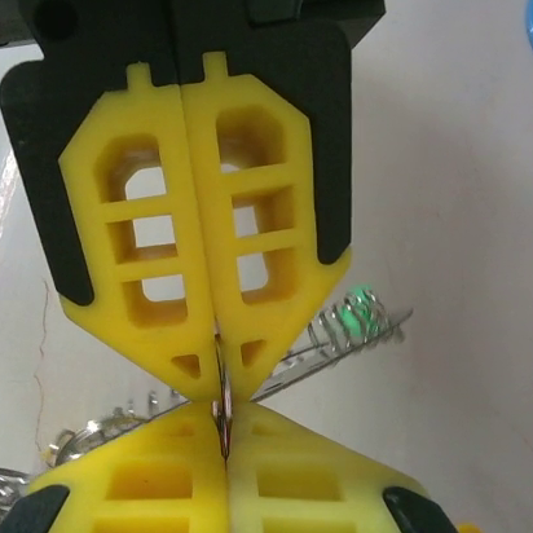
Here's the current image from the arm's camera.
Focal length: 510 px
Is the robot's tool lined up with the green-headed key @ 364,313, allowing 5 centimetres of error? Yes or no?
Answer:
no
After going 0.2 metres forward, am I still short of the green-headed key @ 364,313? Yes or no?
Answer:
no
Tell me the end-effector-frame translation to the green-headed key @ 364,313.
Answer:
right 7.8 centimetres / down 8.9 centimetres / forward 17.0 centimetres
